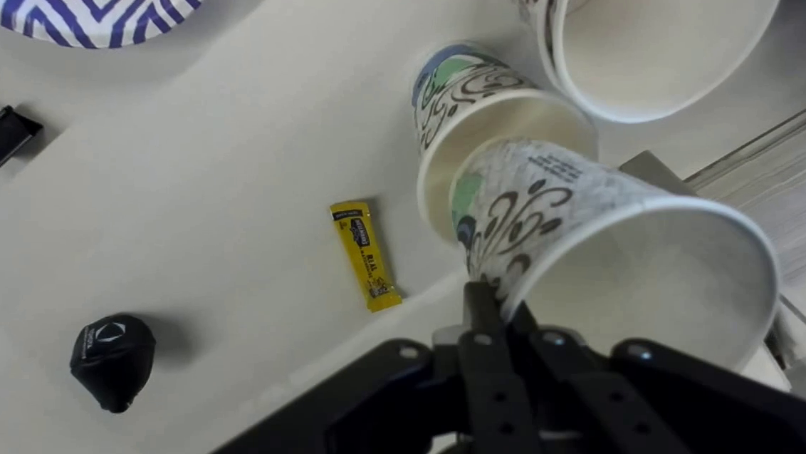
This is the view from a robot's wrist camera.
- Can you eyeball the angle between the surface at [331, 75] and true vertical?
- 90°
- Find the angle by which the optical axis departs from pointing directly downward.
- 37°
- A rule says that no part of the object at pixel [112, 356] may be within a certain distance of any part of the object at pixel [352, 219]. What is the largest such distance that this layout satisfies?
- 6.2 inches
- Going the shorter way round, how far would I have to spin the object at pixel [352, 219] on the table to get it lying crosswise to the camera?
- 76°
